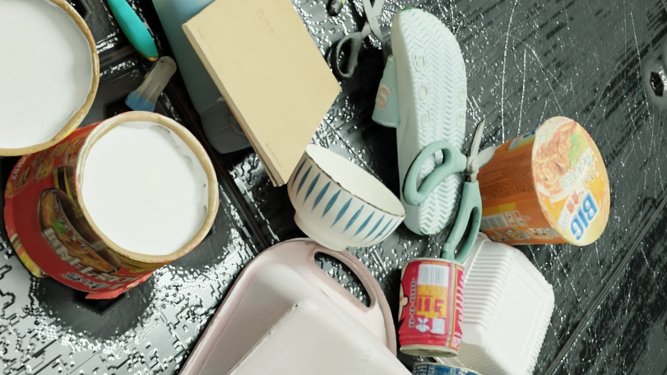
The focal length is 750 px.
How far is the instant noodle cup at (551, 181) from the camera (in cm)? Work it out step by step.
Edge pixels: (478, 181), (609, 181)
Real size ≈ 15.6 cm
Size in the image = 609 − 478 = 131 px
Distance from the camera = focal length × real size / size in the image = 750 × 15.6 / 131 = 89.3 cm
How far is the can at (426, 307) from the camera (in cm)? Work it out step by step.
Edge pixels: (432, 258), (429, 356)
Real size ≈ 10.2 cm
Size in the image = √((432 − 429)² + (356 − 258)²) = 98 px
Distance from the camera = focal length × real size / size in the image = 750 × 10.2 / 98 = 78.1 cm
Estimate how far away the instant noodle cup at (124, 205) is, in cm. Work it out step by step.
Edge pixels: (16, 254), (208, 156)
Real size ≈ 16.1 cm
Size in the image = √((208 − 16)² + (254 − 156)²) = 216 px
Distance from the camera = focal length × real size / size in the image = 750 × 16.1 / 216 = 55.9 cm
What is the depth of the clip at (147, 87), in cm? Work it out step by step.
Edge pixels: (174, 60), (132, 110)
Real size ≈ 5.6 cm
Size in the image = √((174 − 132)² + (110 − 60)²) = 65 px
Distance from the camera = focal length × real size / size in the image = 750 × 5.6 / 65 = 64.6 cm
